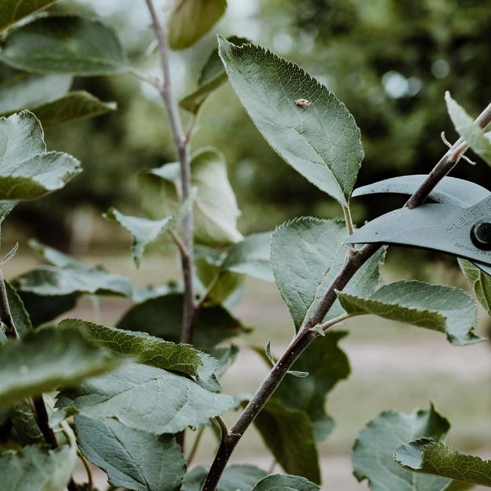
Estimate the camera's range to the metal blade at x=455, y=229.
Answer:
44.8 cm.
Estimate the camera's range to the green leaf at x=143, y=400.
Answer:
39.7 cm.
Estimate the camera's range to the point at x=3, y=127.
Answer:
41.4 cm.
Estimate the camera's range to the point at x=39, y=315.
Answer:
57.0 cm.
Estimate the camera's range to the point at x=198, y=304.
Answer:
57.8 cm.
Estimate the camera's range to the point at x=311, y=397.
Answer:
60.5 cm.
